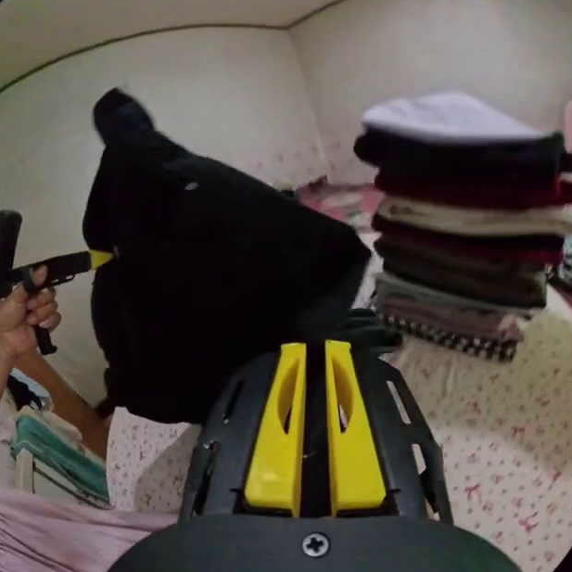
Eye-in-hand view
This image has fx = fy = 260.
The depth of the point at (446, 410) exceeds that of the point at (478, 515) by 16.3 cm.
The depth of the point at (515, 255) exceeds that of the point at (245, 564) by 29.2 cm.
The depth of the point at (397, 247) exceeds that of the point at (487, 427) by 16.1 cm.
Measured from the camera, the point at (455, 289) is 42.2 cm away.
